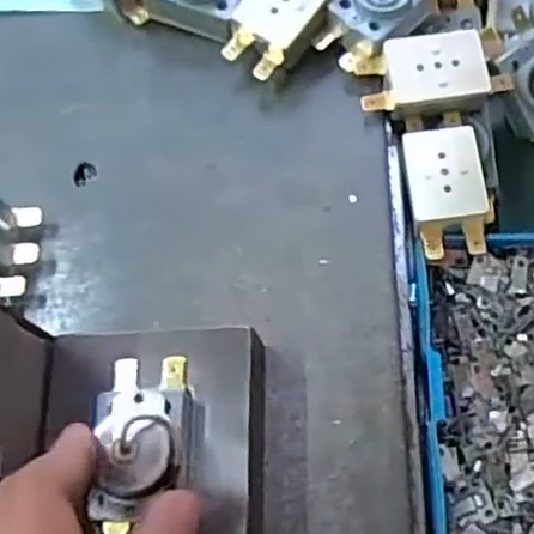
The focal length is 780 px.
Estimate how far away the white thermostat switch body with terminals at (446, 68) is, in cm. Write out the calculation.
Opposite edges: (360, 103), (513, 82)
True size ~ 6.0 cm
Apparent size = sqrt((513 - 360)**2 + (103 - 82)**2) = 154 px
Depth = focal length * true size / apparent size = 780 * 6.0 / 154 = 30.4 cm
